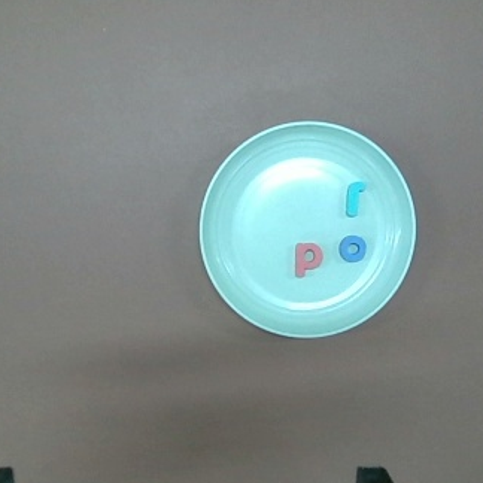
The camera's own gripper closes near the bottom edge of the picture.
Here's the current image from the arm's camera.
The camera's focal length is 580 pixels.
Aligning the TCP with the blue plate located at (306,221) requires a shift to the right.
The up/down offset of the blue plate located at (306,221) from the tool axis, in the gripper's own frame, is 66 mm up.
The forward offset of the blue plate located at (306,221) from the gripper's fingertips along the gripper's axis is 391 mm.
